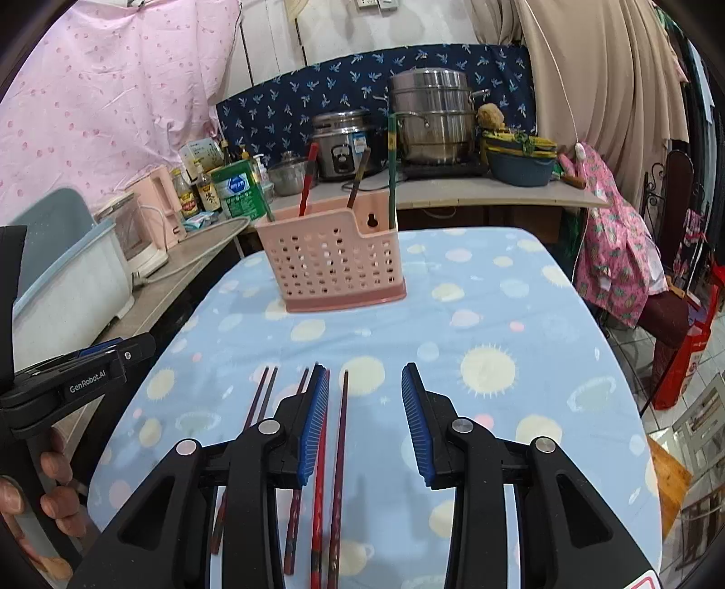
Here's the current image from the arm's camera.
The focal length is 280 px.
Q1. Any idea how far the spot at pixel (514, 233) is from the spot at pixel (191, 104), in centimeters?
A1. roughly 130.4 centimeters

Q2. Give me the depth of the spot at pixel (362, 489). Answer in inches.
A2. Approximately 8.1 inches.

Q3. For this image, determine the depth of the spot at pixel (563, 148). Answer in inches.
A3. 31.9 inches.

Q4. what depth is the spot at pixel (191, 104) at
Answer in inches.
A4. About 31.6 inches.

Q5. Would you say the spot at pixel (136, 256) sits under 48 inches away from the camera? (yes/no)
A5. yes

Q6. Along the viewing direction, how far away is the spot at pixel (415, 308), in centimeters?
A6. Roughly 38.0 centimeters.

